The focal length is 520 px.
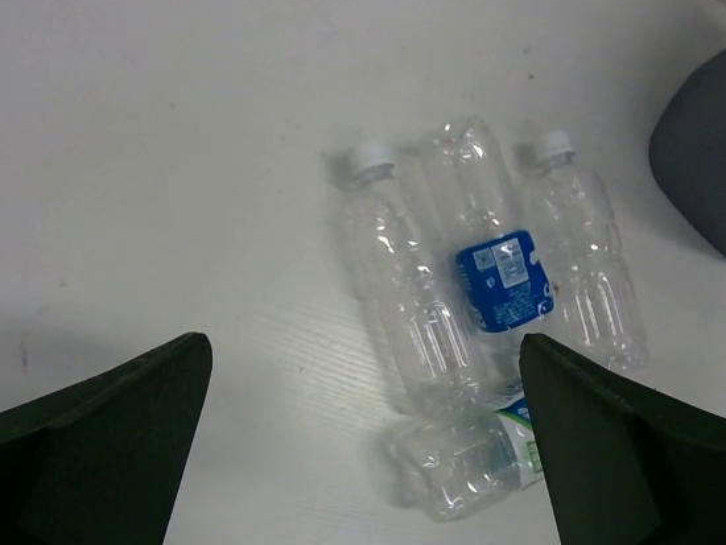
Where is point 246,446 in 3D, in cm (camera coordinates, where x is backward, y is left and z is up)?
(-36.4, 8.3, -12.3)

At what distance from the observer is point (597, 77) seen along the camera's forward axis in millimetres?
515

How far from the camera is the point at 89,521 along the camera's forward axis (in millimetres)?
91

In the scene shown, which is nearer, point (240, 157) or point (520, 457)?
point (520, 457)

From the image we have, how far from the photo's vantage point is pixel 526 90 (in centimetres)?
48.6

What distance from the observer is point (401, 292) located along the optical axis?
0.414 meters

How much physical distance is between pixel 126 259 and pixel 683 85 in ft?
1.798

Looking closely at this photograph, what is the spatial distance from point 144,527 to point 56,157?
0.331 metres

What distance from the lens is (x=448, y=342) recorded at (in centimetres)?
41.4

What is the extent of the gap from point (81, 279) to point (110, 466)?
29.6 centimetres

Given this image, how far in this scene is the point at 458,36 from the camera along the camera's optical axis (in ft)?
1.560

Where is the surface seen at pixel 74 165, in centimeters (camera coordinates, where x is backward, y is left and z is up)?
(-36.6, 20.0, 7.4)

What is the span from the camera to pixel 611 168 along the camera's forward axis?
0.499 m

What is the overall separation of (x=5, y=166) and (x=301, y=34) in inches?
9.44

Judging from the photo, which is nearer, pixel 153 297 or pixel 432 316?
pixel 153 297

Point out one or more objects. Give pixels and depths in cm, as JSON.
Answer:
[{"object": "green-white bottle", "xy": [466, 459], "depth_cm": 36.0}]

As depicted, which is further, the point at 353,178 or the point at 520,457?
the point at 353,178

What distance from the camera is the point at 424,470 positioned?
14.22 inches
